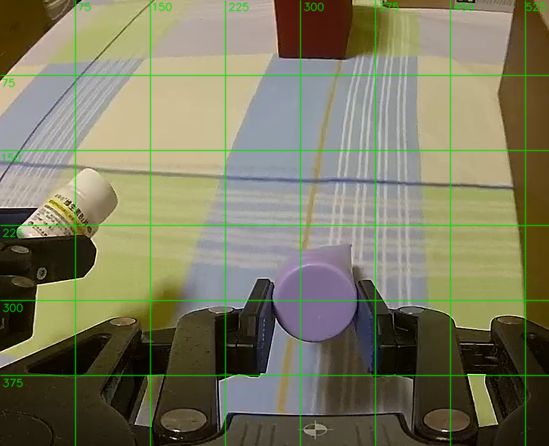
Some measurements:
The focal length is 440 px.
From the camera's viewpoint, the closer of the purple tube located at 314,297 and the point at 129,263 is the purple tube located at 314,297.
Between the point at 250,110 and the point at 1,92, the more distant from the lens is the point at 1,92.
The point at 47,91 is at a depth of 44.7cm.
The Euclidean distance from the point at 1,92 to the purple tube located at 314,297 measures 51.6cm.
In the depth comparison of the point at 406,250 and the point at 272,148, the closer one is the point at 406,250.
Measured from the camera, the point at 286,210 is 30.3cm away.
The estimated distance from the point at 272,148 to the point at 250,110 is 5.5cm.
